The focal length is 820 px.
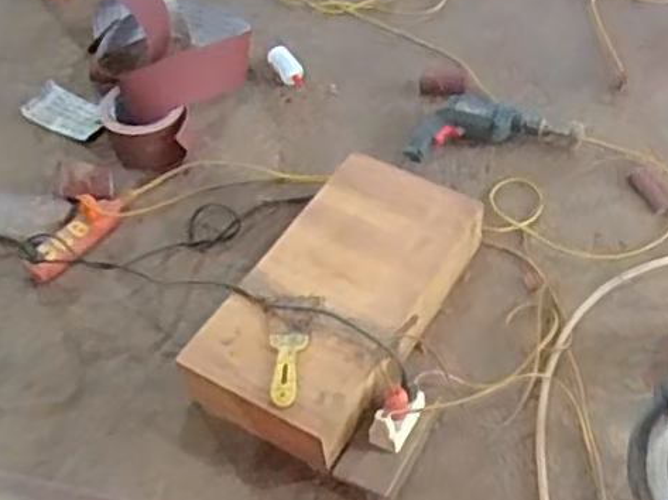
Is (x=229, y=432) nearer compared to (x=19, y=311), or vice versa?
(x=229, y=432)

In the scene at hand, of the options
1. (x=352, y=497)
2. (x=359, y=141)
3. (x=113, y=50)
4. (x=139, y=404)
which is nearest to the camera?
(x=352, y=497)

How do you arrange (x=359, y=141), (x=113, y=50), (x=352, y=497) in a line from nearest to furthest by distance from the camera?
(x=352, y=497) < (x=359, y=141) < (x=113, y=50)

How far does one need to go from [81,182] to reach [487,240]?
33.66 inches

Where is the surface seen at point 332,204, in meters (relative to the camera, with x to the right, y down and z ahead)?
(-0.001, -0.085, 1.510)

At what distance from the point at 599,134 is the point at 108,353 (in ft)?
3.549

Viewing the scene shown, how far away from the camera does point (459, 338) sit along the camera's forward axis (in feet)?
4.805

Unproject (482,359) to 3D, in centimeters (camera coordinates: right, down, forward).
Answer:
(26.0, 19.1, 143.3)

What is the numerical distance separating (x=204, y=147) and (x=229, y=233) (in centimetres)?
21.9

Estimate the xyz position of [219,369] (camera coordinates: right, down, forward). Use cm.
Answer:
(-17.8, 18.7, 134.5)

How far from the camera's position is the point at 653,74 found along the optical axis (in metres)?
1.831

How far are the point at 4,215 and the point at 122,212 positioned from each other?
22.1 centimetres

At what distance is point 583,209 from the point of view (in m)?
1.612

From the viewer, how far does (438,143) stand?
172.8cm

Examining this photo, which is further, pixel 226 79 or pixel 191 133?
pixel 226 79

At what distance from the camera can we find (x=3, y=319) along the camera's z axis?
160.4 centimetres

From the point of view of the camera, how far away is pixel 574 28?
194.6 centimetres

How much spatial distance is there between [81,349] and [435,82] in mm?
944

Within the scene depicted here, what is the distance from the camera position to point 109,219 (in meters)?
1.659

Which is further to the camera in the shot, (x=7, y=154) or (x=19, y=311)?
(x=7, y=154)

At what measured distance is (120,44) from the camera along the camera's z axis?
2.085m

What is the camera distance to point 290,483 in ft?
4.434

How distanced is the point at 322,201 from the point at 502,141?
475 millimetres
